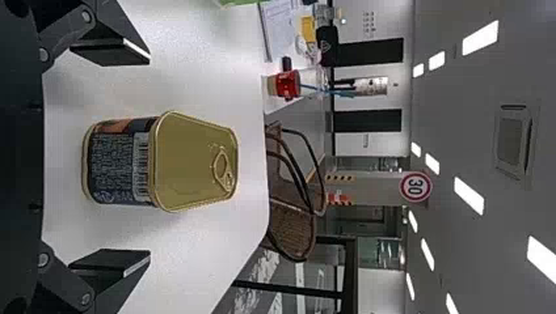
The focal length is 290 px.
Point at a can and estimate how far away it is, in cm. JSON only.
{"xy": [160, 160], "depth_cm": 14.9}
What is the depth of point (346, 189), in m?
6.767
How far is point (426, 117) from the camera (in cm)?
686.8
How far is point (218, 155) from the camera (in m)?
0.211
